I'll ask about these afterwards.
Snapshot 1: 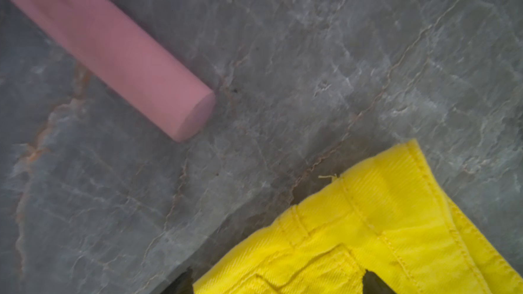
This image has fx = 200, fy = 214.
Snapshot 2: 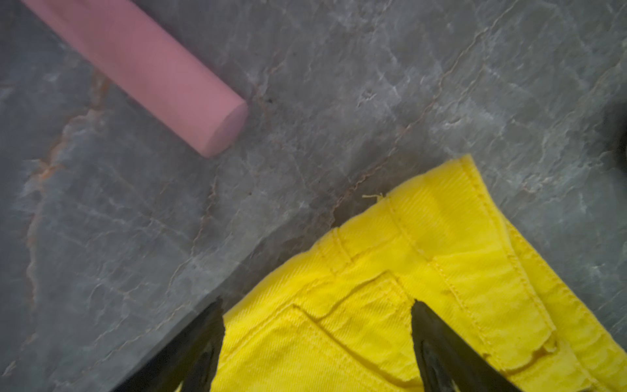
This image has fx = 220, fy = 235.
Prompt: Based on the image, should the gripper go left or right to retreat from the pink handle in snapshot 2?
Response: right

